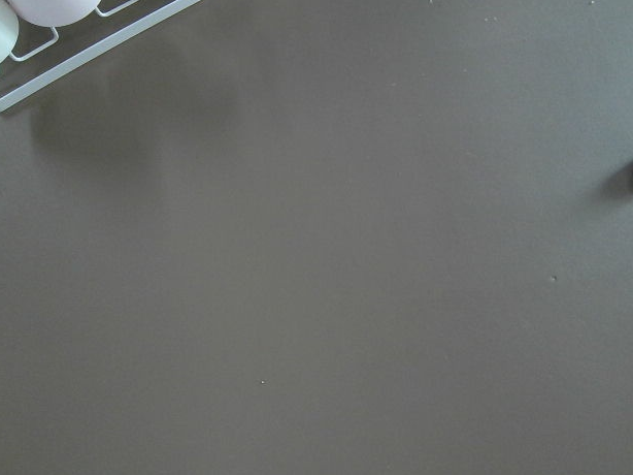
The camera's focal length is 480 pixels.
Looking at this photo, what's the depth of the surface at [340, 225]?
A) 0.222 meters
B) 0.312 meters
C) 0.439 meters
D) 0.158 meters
C
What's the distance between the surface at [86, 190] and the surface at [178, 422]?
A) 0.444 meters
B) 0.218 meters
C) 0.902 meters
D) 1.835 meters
B
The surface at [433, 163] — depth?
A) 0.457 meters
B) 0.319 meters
A
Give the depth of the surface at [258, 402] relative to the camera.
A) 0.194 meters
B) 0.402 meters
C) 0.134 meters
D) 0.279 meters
B
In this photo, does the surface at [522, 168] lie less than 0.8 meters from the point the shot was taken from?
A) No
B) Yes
B
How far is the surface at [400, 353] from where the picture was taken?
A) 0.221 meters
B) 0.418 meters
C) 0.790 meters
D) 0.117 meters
B
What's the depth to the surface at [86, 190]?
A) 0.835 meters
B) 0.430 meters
B
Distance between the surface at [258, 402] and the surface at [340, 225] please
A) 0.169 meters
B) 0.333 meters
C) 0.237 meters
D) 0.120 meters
A
